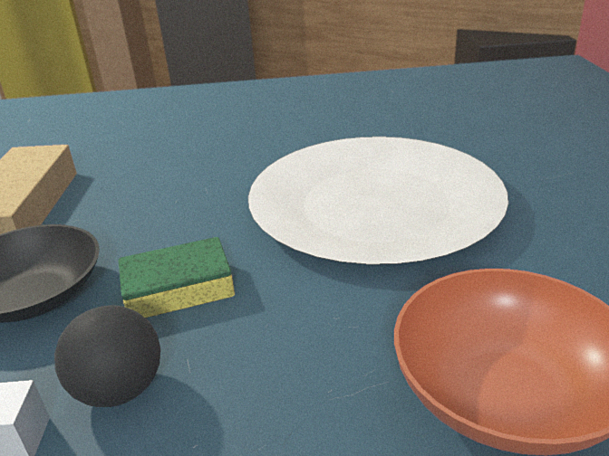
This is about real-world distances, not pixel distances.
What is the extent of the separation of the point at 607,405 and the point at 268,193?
0.373 meters

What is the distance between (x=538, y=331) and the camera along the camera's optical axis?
1.388ft

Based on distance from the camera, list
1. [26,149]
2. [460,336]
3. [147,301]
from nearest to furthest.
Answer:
1. [460,336]
2. [147,301]
3. [26,149]

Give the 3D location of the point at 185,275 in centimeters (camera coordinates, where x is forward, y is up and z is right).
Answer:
(48.1, -3.8, -9.6)

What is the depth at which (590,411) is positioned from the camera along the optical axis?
362mm

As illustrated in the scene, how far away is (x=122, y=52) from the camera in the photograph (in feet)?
8.359

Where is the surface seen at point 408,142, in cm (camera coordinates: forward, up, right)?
(69.5, 10.2, 12.3)

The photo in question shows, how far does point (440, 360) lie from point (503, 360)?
1.76 inches

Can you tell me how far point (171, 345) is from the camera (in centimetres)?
45.4

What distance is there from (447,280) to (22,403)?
29.2 cm

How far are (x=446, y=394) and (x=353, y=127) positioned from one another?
472mm

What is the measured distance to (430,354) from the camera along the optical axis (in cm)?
41.1

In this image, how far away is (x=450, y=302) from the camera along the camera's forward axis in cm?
43.4

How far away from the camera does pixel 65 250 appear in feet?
1.795

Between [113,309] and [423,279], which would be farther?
[423,279]

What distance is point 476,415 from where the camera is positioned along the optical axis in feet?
1.223

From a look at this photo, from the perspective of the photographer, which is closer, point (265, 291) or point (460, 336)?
point (460, 336)
